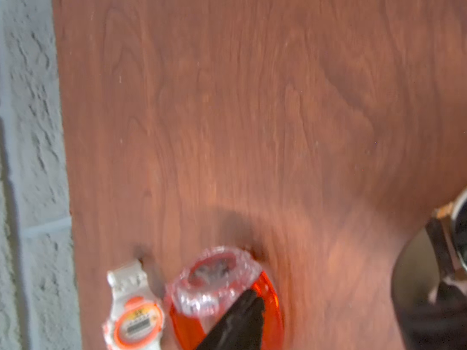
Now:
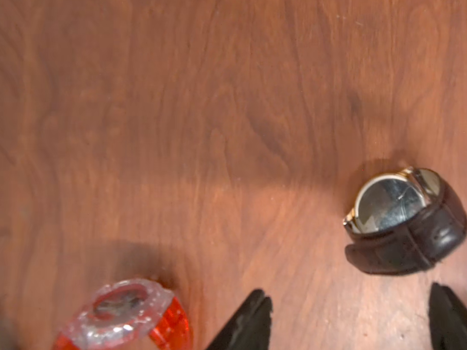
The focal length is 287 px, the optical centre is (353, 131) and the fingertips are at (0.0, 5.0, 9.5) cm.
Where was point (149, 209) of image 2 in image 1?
[238, 176]
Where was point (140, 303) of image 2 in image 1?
[227, 274]
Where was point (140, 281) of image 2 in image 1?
[233, 249]
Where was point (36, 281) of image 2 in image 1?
[169, 236]
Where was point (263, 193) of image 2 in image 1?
[345, 160]
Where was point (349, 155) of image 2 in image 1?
[458, 106]
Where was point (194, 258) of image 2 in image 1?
[280, 232]
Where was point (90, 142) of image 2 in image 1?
[189, 110]
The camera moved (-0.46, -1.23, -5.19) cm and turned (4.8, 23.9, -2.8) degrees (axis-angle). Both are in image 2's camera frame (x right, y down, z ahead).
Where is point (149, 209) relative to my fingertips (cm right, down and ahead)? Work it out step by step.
Match in image 1: (238, 176)
Lens distortion: small
Without the rotation = (238, 176) rotated by (-4.8, -23.9, 2.8) degrees = (50, 210)
Shift in x = 50 − 149 = -99 px
Pixels from centre = 50 − 353 = -303 px
Depth = (focal length × move right − pixels from centre × move ahead) / shift = (287 × (-0.46) − (-303) × (-5.19)) / (-99) = (-132.02 − 1572.57) / (-99) = -1704.59 / (-99) = 17.2 cm
Right of the camera ≈ -12.2 cm
Down from the camera ≈ 4.4 cm
Offset = (right, down, depth) − fingertips = (-12.2, 4.4, 17.2) − (0.0, 5.0, 9.5) = (-12.2, -0.6, 7.7) cm
Between the fingers? no
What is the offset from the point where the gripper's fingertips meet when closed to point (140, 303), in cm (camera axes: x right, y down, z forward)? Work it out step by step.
Match in image 1: (227, 274)
Lens distortion: small
Without the rotation = (227, 274) rotated by (-4.8, -23.9, 2.8) degrees = (10, 356)
Shift in x = 10 − 140 = -130 px
Pixels from centre = 10 − 353 = -343 px
Depth = (focal length × move right − pixels from centre × move ahead) / shift = (287 × (-0.46) − (-343) × (-5.19)) / (-130) = (-132.02 − 1780.17) / (-130) = -1912.19 / (-130) = 14.7 cm
Right of the camera ≈ -11.0 cm
Down from the camera ≈ 8.3 cm
Offset = (right, down, depth) − fingertips = (-11.0, 8.3, 14.7) − (0.0, 5.0, 9.5) = (-11.0, 3.3, 5.2) cm
Between the fingers? no
